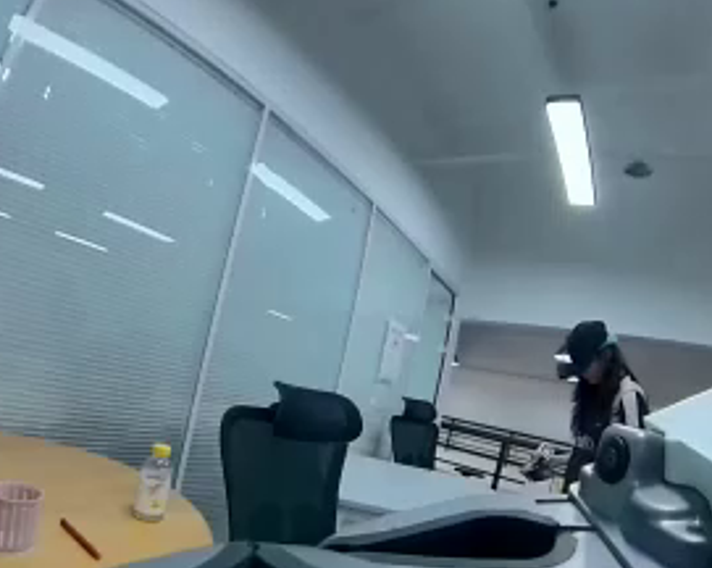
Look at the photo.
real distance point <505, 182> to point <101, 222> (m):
3.7
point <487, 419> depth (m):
5.0
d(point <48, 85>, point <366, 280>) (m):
2.1
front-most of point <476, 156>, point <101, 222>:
point <101, 222>
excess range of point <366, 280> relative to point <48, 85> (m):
1.7
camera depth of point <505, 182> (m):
4.0
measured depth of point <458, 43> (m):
2.7
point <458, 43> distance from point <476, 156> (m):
1.1
